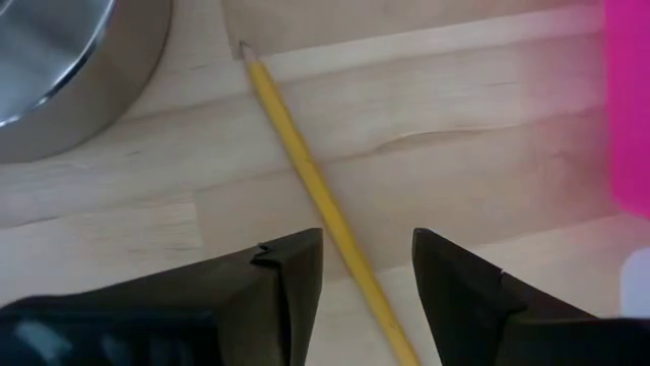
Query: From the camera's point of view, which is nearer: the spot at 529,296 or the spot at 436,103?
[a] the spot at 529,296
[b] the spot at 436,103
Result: a
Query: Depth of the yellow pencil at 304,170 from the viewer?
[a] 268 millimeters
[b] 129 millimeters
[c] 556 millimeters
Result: b
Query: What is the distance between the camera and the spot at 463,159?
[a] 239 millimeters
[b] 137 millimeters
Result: b
